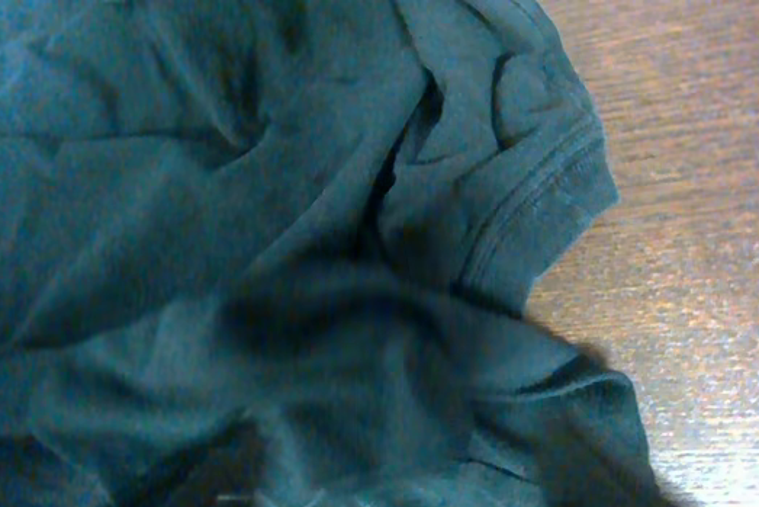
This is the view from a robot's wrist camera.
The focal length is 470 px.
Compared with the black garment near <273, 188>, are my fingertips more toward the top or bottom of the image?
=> Bottom
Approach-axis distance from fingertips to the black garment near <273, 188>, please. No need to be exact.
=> Approx. 113 millimeters
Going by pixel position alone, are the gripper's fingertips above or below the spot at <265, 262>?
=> Below
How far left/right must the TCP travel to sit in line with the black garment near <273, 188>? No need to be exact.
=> Left: 51 millimeters
